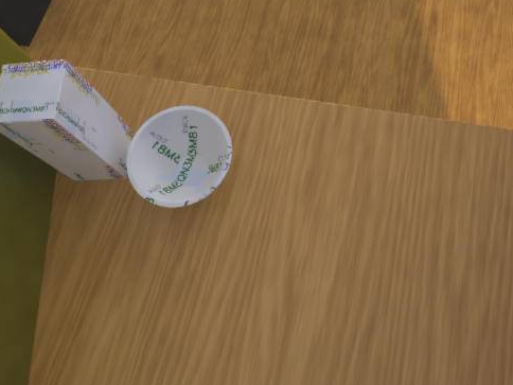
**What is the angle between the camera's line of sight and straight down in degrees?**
20

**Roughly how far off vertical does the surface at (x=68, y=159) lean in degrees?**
0

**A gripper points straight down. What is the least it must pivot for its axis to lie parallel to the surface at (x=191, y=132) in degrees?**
36

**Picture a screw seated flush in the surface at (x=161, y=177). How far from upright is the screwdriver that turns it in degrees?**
52

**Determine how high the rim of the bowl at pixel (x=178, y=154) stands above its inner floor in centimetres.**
3.6

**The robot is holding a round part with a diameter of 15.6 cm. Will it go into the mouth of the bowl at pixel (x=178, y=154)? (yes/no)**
no

